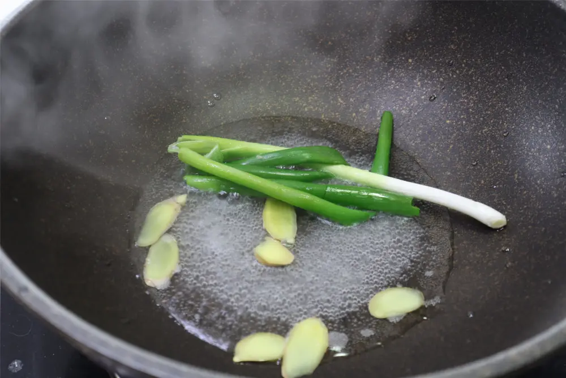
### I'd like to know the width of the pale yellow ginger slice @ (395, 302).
0.014 meters

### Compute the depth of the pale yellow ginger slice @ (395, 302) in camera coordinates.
0.313 meters

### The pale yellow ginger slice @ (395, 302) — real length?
0.027 meters

